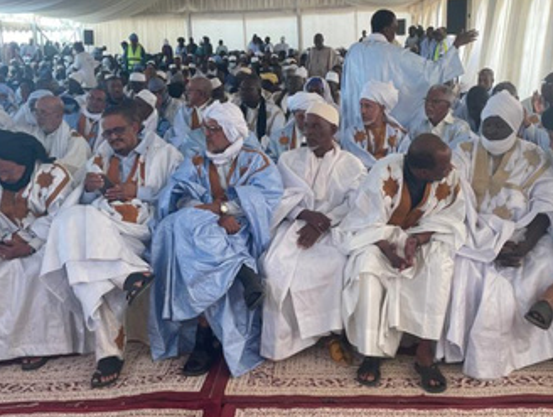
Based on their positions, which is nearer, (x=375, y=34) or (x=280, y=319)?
(x=280, y=319)

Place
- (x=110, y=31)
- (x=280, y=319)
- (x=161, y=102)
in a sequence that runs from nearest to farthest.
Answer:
1. (x=280, y=319)
2. (x=161, y=102)
3. (x=110, y=31)

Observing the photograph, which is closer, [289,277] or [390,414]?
[390,414]

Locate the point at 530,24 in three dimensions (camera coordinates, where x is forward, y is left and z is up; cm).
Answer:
(1081, -391, 282)

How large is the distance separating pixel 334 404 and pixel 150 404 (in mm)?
854

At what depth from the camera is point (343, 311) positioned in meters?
3.57

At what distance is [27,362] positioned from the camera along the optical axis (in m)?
3.75

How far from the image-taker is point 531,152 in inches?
148

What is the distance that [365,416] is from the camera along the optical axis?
10.0ft

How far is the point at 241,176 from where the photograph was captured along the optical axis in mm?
3882

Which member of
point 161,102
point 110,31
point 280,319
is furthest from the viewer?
point 110,31

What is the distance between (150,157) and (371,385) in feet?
6.02

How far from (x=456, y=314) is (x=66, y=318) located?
2040 millimetres

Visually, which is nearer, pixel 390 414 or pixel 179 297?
pixel 390 414

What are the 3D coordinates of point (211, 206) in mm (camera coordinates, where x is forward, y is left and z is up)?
(3761, 344, 7)

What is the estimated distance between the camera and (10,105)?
8.15 meters

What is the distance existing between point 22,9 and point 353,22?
584 inches

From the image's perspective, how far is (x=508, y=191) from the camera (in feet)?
12.2

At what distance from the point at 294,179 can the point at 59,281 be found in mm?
1367

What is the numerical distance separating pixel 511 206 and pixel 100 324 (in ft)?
7.24

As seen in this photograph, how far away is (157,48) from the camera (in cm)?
2847

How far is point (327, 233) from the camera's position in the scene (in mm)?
3782

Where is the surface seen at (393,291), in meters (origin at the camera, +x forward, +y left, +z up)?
(3.44, -0.58, -0.41)
